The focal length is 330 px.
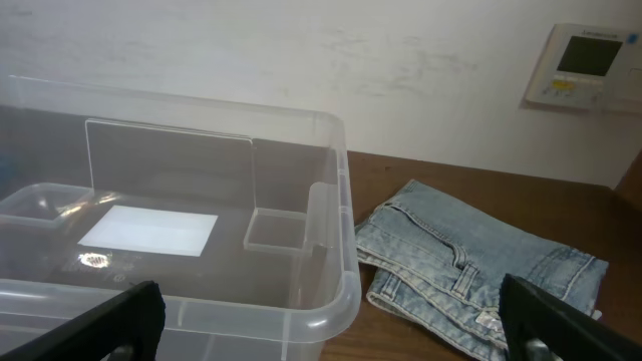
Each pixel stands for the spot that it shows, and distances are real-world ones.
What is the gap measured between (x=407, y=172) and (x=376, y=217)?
22.2 cm

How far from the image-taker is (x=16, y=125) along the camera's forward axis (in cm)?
36.1

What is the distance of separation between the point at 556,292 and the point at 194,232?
37.6 centimetres

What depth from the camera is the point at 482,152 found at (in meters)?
0.629

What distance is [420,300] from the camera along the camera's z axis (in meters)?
0.291

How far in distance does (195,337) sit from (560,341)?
0.160 m

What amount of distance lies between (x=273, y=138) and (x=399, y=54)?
31.9 centimetres

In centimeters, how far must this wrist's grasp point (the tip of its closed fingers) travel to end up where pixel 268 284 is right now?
23.9

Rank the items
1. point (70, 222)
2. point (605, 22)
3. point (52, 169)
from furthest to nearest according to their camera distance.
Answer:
point (605, 22), point (52, 169), point (70, 222)

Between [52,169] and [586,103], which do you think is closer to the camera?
[52,169]

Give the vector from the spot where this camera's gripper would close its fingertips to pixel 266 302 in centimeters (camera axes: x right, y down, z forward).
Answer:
(-4.8, 7.9, 20.5)

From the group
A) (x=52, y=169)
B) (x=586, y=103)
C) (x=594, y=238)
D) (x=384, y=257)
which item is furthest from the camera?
(x=586, y=103)

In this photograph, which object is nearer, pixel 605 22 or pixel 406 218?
pixel 406 218

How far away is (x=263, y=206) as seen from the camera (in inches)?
16.45

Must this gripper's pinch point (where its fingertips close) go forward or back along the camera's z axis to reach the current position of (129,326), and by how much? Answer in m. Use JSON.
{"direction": "back", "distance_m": 0.020}

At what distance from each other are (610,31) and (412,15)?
317 mm

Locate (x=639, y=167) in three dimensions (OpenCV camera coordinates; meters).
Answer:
(0.612, -0.021, 0.614)

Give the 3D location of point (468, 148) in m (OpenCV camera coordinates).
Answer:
(0.291, -0.059, 0.625)

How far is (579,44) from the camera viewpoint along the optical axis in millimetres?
529

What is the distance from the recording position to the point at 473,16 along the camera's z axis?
518 millimetres

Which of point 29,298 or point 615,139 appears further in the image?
point 615,139

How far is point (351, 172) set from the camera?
21.88 inches

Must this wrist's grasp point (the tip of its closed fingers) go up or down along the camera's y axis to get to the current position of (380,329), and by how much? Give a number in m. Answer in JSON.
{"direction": "down", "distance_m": 0.099}

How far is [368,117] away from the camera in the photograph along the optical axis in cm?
60.7

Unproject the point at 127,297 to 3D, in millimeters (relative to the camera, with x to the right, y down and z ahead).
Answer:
(-46, 28, 77)

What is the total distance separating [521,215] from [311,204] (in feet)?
1.123

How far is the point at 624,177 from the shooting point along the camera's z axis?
639 millimetres
